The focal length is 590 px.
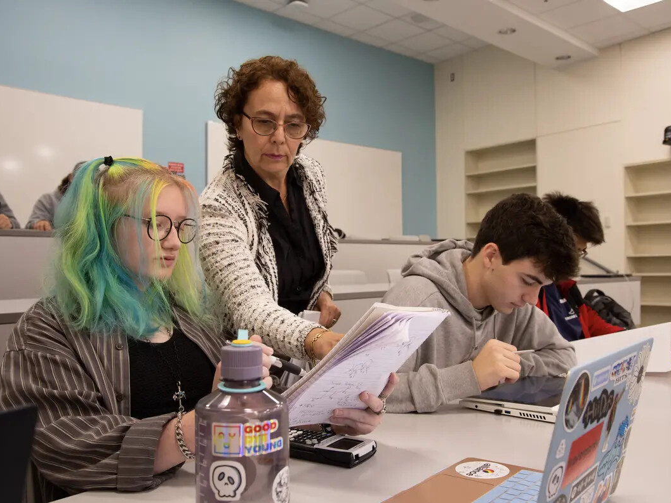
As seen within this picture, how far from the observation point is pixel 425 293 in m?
1.43

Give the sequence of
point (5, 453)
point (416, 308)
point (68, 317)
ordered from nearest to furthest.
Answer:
point (5, 453) < point (416, 308) < point (68, 317)

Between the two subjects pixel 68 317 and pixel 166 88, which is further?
pixel 166 88

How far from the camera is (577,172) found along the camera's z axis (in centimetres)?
619

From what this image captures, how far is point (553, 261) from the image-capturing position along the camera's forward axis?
1.35 m

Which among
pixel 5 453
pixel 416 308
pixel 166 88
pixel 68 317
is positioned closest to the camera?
pixel 5 453

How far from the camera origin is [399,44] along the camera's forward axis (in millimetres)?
6963

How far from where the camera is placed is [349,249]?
4.17m

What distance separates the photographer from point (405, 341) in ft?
2.44

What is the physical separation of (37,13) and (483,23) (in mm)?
3679

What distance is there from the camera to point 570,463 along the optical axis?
1.70ft

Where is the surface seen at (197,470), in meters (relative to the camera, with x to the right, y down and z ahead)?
(-0.13, 0.20, 0.55)

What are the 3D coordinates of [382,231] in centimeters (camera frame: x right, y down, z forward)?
(56, -24, 698)

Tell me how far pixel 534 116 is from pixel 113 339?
6462 millimetres

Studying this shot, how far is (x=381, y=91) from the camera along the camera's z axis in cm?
707

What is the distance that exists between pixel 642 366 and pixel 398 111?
6927 mm

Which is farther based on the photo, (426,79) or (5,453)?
(426,79)

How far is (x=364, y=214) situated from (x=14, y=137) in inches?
144

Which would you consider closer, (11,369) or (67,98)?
(11,369)

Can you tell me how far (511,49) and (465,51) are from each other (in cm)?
151

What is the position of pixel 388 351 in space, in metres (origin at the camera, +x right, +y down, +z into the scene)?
(0.07, 0.13, 0.75)

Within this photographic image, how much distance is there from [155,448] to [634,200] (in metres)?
6.13

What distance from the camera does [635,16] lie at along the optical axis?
17.1ft
